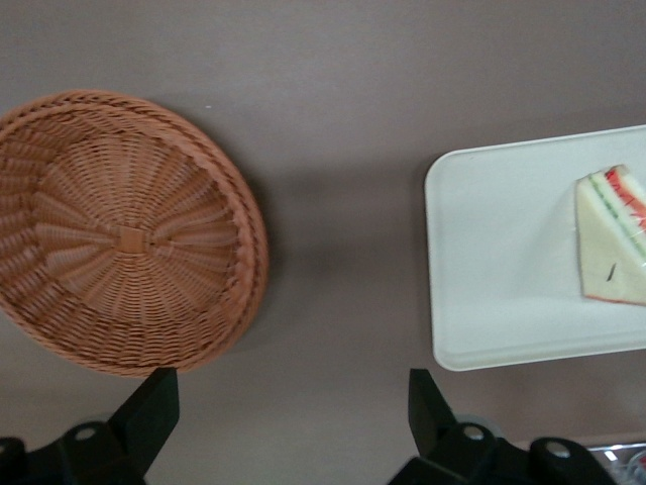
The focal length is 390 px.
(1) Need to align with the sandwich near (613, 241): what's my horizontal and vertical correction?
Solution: Before approaching the sandwich near (613, 241), the arm must first move 33.5 cm to the right and 1.3 cm up.
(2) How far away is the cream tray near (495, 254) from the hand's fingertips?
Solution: The gap from the gripper tips to the cream tray near (495, 254) is around 34.5 cm.
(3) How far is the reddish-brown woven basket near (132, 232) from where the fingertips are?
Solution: The distance from the fingertips to the reddish-brown woven basket near (132, 232) is 32.7 cm.
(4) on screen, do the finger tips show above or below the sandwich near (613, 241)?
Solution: In the picture, the finger tips are below the sandwich near (613, 241).
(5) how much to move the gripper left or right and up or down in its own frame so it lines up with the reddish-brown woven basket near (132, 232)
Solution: To center the reddish-brown woven basket near (132, 232) on the tool axis, the gripper moves 19.3 cm to the left and 2.5 cm up.
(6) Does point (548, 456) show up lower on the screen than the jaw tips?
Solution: Yes.
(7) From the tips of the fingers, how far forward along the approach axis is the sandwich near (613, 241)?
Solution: The sandwich near (613, 241) lies ahead of the gripper tips, along the gripper axis, by 27.5 cm.
